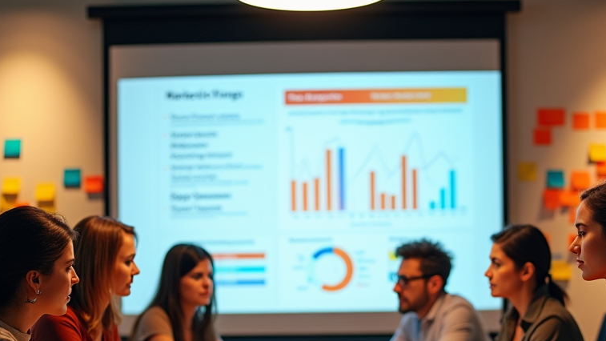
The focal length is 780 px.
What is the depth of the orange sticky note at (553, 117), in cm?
428.5
